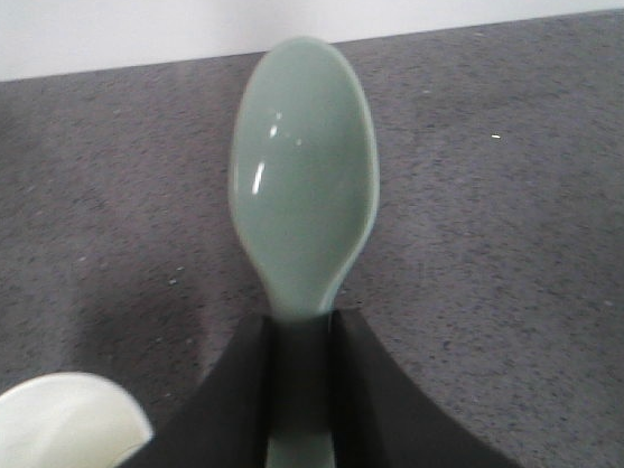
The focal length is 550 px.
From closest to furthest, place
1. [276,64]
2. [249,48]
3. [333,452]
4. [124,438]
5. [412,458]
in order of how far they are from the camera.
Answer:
[412,458] → [333,452] → [276,64] → [124,438] → [249,48]

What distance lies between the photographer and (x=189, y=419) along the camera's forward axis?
3.09 inches

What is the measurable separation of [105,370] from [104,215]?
0.114 m

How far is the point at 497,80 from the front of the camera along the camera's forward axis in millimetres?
450

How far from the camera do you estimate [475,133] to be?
16.82 inches

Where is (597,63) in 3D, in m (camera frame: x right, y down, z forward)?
(0.232, -0.139, 0.454)

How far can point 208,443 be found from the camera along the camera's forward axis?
7.2cm

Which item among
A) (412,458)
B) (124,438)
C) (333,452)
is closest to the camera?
(412,458)

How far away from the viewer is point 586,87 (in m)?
0.444

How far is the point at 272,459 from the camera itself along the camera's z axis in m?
0.111

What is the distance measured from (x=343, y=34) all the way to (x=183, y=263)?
0.247 m

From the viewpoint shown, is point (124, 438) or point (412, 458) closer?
point (412, 458)

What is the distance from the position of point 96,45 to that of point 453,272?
34.7 centimetres

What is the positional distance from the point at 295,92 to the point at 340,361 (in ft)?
0.224

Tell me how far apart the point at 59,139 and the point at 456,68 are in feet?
1.072

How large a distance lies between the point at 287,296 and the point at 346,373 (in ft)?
0.103

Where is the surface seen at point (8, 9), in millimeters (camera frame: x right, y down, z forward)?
(-236, -175, 421)

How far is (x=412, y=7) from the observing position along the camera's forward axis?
1.515ft

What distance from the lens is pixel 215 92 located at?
45.1cm

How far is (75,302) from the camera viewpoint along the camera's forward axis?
384 millimetres

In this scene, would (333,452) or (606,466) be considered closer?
(333,452)

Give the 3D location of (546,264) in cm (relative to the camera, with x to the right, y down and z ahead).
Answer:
(15.6, 2.0, 37.8)

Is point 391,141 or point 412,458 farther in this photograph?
point 391,141
